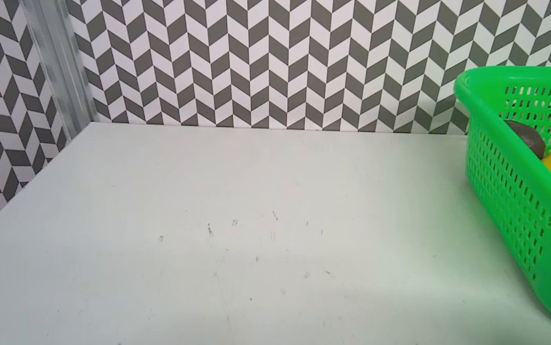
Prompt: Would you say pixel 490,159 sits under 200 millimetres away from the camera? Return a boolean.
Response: false

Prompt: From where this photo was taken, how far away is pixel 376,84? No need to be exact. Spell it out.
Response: four hundred seventy-seven millimetres

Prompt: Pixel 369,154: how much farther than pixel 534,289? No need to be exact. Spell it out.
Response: one hundred seventy-one millimetres

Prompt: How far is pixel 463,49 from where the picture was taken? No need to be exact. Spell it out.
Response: four hundred fifty-two millimetres

